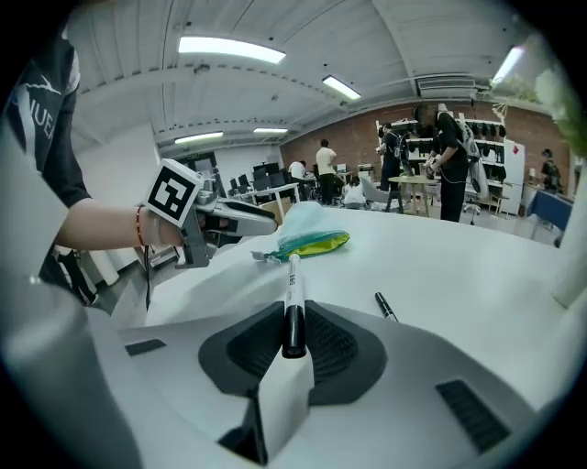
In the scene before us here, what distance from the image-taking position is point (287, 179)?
289.6 cm

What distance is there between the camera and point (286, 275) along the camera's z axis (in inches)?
8.68

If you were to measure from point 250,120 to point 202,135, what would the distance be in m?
1.554

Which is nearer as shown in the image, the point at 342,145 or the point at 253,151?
the point at 342,145

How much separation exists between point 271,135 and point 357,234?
568.5cm

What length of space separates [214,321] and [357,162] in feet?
15.665

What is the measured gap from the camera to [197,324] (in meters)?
0.149

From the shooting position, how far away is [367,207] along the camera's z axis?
2.795m

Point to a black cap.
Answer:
(293, 333)

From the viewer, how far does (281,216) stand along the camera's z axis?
2.813 meters

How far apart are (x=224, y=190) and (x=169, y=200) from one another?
5493 mm

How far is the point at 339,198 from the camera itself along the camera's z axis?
374.9cm

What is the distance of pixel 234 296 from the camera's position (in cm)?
19.4

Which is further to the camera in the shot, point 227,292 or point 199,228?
point 227,292

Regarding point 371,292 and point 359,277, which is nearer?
point 371,292

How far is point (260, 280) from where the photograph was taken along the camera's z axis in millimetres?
219

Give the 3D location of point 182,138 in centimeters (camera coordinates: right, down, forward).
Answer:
(-249.5, -213.1, 222.6)

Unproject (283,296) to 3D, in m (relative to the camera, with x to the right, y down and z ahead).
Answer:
(-0.015, 0.085, 0.180)
